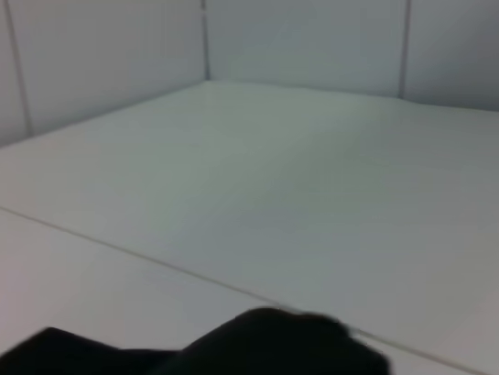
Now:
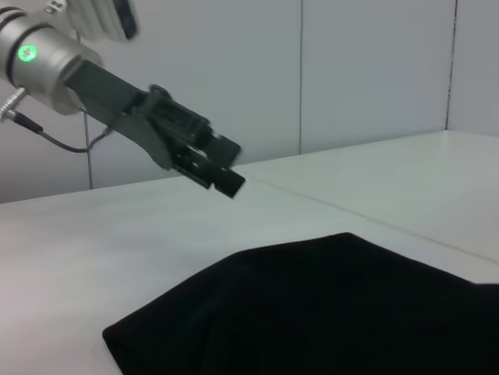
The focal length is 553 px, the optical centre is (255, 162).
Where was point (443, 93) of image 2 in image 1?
[198, 41]
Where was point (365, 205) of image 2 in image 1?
[94, 218]
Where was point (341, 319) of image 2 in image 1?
out of view
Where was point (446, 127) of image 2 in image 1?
[207, 77]
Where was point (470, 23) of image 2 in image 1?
out of view
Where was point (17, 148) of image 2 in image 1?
out of view
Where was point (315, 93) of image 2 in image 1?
[36, 57]
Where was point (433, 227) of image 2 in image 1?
[172, 243]
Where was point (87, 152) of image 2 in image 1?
out of view
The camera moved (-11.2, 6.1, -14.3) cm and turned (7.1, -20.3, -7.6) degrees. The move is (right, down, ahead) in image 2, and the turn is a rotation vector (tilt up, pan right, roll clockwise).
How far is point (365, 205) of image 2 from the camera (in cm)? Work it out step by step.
Same point in image 1: (94, 218)
Lens distortion: small
Without the rotation = (94, 218) rotated by (-7.1, 20.3, 7.6) degrees = (283, 277)
Parallax in x = 283 - 365 = -82 px
Pixels from centre = 283 - 255 = 28 px
Depth = (focal length * move right - pixels from centre * move ahead) / parallax = (553 * (-11.2) - 28 * (-14.3)) / (-82) = (-6193.6 - (-400.4)) / (-82) = -5793.2 / (-82) = 70.6 cm
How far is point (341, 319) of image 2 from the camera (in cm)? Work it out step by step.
Same point in image 1: out of view, so can't triangulate
Depth: about 41.9 cm
